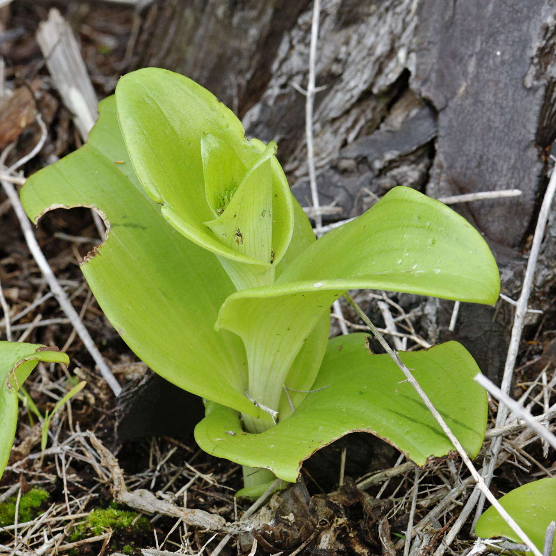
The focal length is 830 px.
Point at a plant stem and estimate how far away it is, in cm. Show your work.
Pixel: (256, 476)
Endpoints: (243, 476), (276, 476)
Size in pixels = 276 - 243 = 33 px
Actual size ≈ 1.4 cm
Depth = focal length * actual size / size in pixels = 830 * 1.4 / 33 = 35.2 cm
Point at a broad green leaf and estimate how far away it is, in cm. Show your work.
Pixel: (148, 268)
Endpoints: (72, 153), (248, 413)
Size in pixels = sqrt((248 - 72)^2 + (413 - 153)^2) = 314 px
Actual size ≈ 13.3 cm
Depth = focal length * actual size / size in pixels = 830 * 13.3 / 314 = 35.2 cm
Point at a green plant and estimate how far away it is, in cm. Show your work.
Pixel: (261, 281)
Endpoints: (81, 148), (478, 448)
Size in pixels = sqrt((478 - 81)^2 + (448 - 148)^2) = 498 px
Actual size ≈ 20.1 cm
Depth = focal length * actual size / size in pixels = 830 * 20.1 / 498 = 33.5 cm
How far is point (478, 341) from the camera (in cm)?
40.8
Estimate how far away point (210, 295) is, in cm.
35.9
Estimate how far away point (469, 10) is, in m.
0.42
